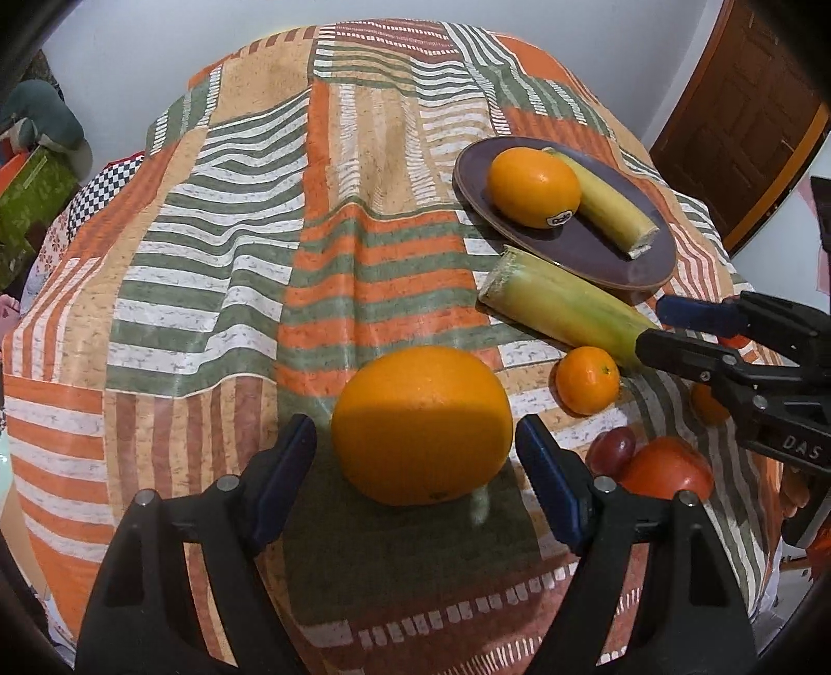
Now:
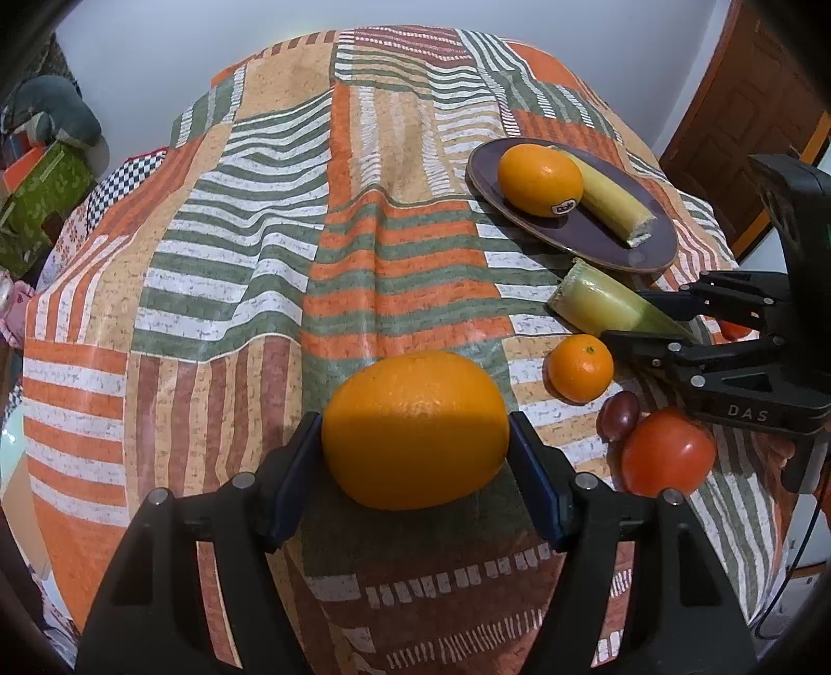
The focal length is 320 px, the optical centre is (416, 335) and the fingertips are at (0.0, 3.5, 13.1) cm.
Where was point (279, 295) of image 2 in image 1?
[250, 328]
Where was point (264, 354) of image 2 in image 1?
[235, 398]
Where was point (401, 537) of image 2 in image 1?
[391, 580]
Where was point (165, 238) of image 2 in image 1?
[133, 264]
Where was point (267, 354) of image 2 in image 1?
[239, 398]
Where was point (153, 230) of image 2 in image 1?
[122, 255]
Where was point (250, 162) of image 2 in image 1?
[223, 171]
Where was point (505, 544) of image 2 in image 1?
[496, 581]
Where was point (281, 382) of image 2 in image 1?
[254, 429]
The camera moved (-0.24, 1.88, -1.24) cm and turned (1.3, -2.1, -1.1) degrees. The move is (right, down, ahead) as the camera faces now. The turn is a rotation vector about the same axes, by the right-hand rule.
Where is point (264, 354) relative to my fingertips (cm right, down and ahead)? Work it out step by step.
Match in image 1: (235, 398)
Lens distortion: too large to triangulate
Estimated depth ≈ 12.9 cm
Right of the camera ≈ -6.7 cm
Down from the camera ≈ 0.9 cm
From the fingertips = (right, down, depth) − fingertips = (-6.7, 0.9, 12.9) − (0.0, 3.5, 13.1) = (-6.7, -2.6, -0.2) cm
Between the fingers? no
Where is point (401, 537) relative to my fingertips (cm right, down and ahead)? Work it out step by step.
Match in image 1: (391, 580)
Lens distortion: too large to triangulate
Estimated depth ≈ 11.1 cm
Right of the camera ≈ -0.6 cm
Down from the camera ≈ 8.2 cm
From the fingertips = (right, down, depth) − fingertips = (-0.6, 8.2, 11.1) − (0.0, 3.5, 13.1) = (-0.6, 4.7, -2.0) cm
Between the fingers? no
